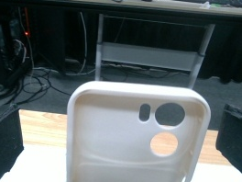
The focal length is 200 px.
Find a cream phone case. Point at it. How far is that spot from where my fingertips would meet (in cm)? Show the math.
Where the fingertips would meet: at (117, 116), depth ≈ 11.2 cm
Cream phone case: at (128, 150), depth ≈ 13.3 cm
Ahead = object depth - fingertip depth = 13.3 - 11.2 = 2.1 cm
Right of the fingertips ≈ 0.9 cm
Down from the fingertips ≈ 2.4 cm
Distance = sqrt(ahead^2 + right^2 + down^2) = sqrt(2.1^2 + 0.9^2 + 2.4^2) = 3.3 cm
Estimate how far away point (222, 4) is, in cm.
102.4
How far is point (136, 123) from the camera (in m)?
0.126
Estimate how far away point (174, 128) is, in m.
0.126
